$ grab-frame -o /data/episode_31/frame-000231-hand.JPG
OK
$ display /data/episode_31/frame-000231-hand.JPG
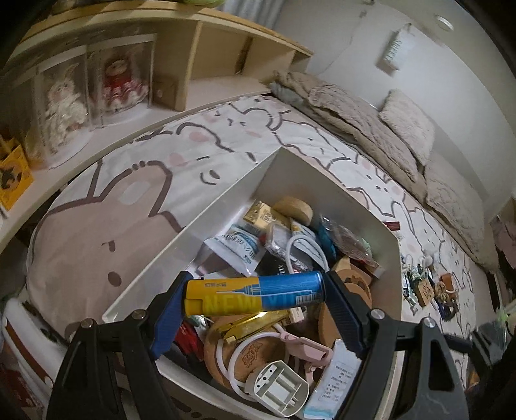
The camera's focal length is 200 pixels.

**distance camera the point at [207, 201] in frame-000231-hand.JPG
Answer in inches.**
Around 12.3 inches.

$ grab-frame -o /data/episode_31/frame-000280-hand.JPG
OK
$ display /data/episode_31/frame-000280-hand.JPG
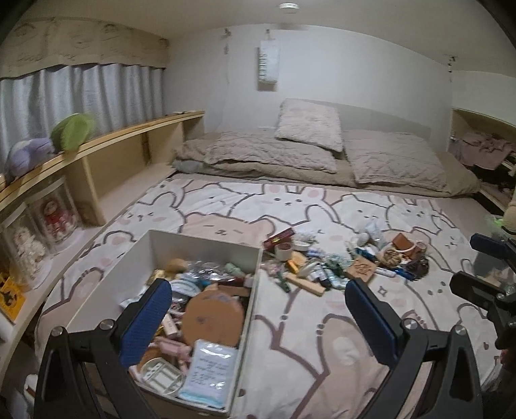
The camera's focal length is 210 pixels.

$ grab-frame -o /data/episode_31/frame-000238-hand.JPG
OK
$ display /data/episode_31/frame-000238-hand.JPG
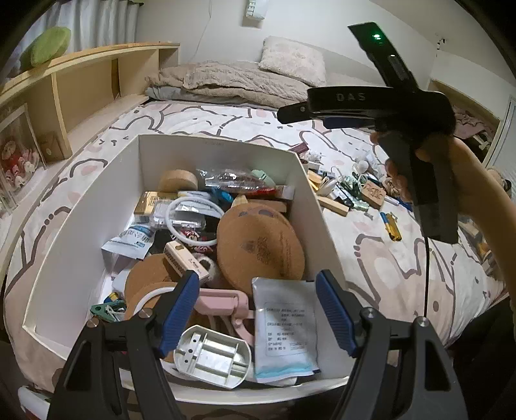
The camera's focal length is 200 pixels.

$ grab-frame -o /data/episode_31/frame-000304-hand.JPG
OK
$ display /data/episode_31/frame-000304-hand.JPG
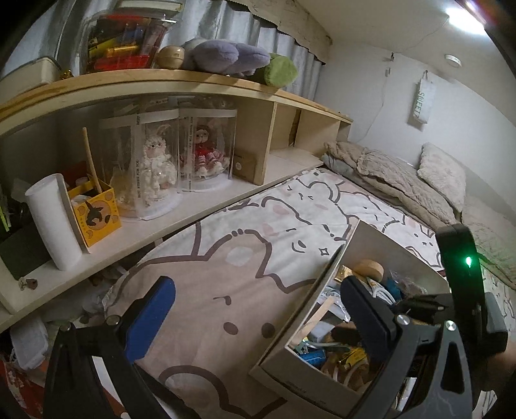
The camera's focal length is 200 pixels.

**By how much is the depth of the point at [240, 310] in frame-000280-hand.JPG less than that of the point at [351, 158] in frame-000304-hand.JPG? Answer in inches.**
23.4 inches.

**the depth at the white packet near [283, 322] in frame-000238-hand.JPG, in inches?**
Around 6.4 inches.

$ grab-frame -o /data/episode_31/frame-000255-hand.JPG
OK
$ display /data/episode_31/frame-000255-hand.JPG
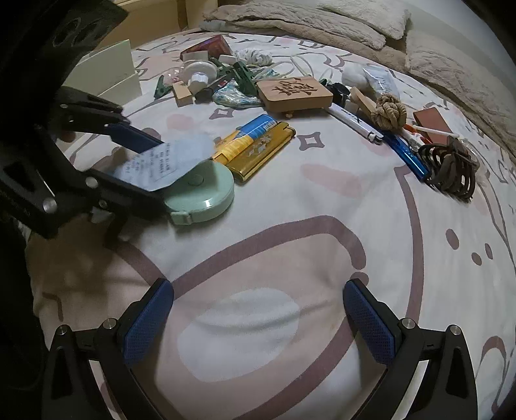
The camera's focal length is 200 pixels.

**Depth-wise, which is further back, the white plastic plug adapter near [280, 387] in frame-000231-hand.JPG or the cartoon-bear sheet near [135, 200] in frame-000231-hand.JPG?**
The cartoon-bear sheet.

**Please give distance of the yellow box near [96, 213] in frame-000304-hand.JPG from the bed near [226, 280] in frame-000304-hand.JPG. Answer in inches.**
Around 10.3 inches.

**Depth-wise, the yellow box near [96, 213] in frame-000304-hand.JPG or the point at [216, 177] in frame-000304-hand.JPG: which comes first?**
The yellow box near [96, 213] in frame-000304-hand.JPG.

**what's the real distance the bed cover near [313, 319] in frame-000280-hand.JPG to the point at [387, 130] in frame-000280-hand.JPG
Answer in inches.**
Around 54.8 inches.

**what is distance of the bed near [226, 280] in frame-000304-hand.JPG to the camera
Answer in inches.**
Around 12.0 inches.

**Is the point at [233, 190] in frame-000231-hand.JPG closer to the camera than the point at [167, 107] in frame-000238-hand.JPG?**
Yep.

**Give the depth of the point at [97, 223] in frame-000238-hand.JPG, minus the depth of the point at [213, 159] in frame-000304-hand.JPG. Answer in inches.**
-12.7 inches.

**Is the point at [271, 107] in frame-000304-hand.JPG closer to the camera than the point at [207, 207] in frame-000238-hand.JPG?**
Nope.

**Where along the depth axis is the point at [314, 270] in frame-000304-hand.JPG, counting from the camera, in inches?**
Around 14.4 inches.

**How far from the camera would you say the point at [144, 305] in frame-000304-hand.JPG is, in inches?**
Around 3.0 inches.

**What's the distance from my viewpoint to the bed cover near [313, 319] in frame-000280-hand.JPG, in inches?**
Around 14.3 inches.

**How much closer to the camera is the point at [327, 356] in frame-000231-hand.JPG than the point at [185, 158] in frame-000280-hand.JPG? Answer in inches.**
34.6 inches.

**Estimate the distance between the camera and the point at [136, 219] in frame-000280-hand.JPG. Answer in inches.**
Around 25.1 inches.

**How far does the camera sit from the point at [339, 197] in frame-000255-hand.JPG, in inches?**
Around 5.2 inches.

